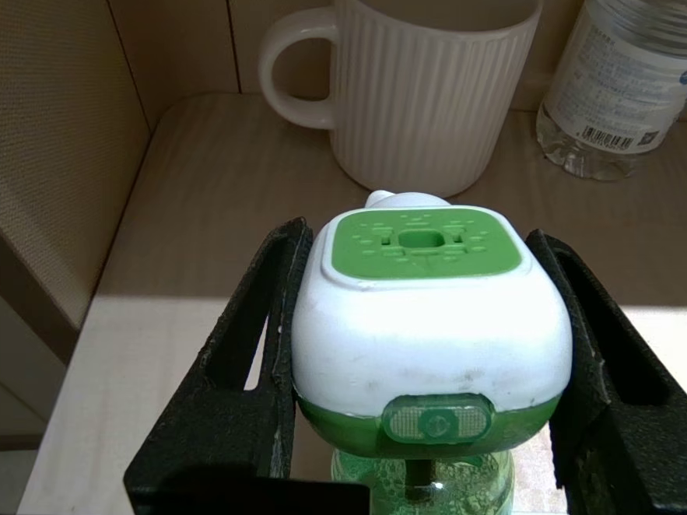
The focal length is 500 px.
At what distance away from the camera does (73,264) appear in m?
0.21

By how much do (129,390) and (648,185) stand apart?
295mm

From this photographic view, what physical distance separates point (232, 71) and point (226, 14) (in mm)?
35

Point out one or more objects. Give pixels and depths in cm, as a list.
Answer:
- mug (421, 89): 21.8 cm

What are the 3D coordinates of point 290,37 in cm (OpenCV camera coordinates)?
(-2.3, -9.8, 22.4)

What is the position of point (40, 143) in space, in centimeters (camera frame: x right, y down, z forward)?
(-10.9, -4.1, 18.8)

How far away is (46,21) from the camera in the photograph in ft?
0.63

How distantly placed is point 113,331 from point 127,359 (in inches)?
0.66

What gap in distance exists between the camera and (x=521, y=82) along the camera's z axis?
0.30 meters

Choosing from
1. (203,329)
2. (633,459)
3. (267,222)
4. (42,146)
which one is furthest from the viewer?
(267,222)

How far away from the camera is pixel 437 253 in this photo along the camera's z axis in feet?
0.28

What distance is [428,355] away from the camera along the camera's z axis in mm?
71

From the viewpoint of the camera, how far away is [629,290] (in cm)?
23.9

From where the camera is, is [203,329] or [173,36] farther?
[173,36]

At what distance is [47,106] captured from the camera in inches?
7.53

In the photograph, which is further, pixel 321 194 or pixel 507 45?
pixel 321 194

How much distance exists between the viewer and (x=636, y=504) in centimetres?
5.8

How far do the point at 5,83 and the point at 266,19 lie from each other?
0.533ft
